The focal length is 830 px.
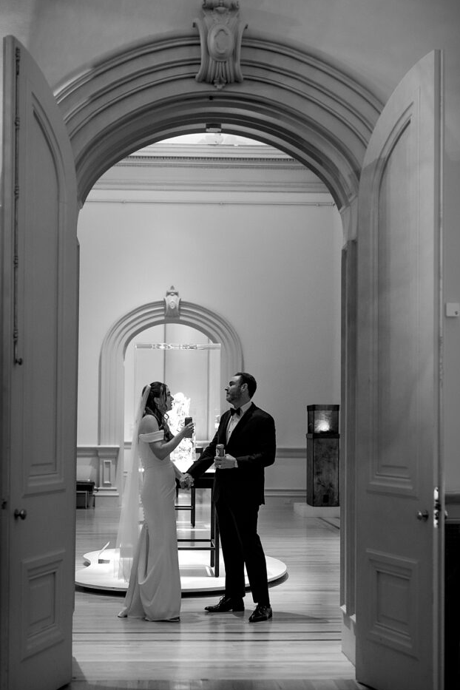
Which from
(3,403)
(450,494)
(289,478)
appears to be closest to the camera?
(3,403)

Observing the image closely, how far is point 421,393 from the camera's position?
4.05 meters

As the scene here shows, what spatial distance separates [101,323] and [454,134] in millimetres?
9588

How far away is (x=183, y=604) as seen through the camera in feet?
21.6

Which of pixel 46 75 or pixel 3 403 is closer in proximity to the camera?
pixel 3 403

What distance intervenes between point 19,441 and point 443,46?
131 inches

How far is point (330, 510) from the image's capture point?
12331mm

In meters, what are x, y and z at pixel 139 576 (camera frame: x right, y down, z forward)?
(-0.66, 1.67, 6.00)

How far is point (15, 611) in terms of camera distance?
12.4 feet

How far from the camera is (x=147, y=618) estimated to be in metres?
5.96

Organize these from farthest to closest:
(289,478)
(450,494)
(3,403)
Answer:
(289,478) > (450,494) > (3,403)

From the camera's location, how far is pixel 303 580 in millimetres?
7542

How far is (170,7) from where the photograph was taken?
488 cm

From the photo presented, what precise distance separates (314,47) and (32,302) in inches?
90.7

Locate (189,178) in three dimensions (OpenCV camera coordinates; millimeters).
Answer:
(-677, -2794, 13967)

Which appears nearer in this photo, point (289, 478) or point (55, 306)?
point (55, 306)

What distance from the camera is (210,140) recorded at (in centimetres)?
1376

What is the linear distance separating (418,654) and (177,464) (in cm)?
636

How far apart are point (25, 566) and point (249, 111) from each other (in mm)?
2977

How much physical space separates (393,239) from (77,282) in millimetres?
1760

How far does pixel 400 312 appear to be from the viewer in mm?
4309

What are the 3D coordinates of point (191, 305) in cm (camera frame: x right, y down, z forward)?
(-63, -65, 1375)

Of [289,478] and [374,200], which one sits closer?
[374,200]
